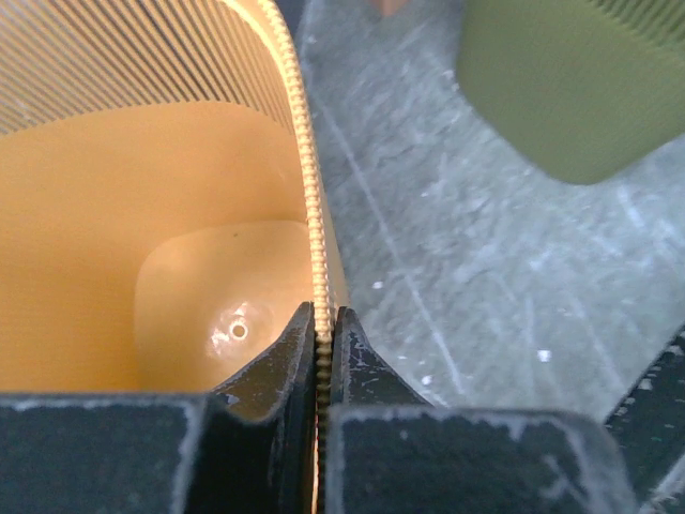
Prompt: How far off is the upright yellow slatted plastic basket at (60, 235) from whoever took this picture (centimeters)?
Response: 24.4 cm

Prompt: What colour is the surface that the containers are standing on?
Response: The surface is grey.

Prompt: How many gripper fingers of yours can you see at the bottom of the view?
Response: Two of your gripper fingers are visible.

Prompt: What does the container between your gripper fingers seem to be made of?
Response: It seems to be made of plastic.

